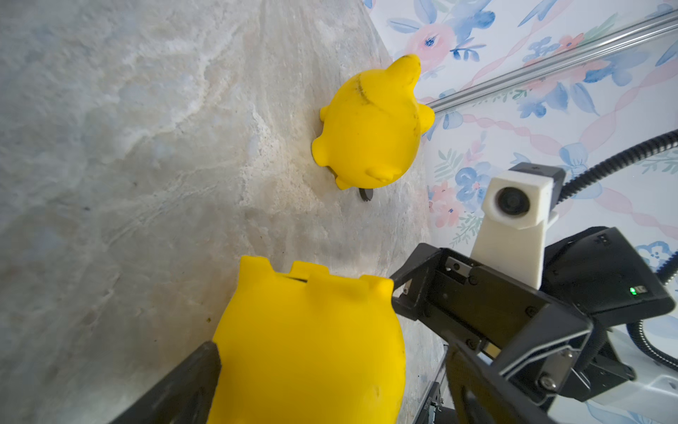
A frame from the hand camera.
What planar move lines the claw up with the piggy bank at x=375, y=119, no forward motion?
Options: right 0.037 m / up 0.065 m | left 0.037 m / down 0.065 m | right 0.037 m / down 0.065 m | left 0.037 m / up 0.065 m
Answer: right 0.037 m / up 0.065 m
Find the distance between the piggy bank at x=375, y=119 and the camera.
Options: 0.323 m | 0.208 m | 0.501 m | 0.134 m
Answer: 0.208 m
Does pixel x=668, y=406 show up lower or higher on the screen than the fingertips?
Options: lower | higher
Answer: lower
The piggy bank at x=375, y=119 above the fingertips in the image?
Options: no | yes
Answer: yes
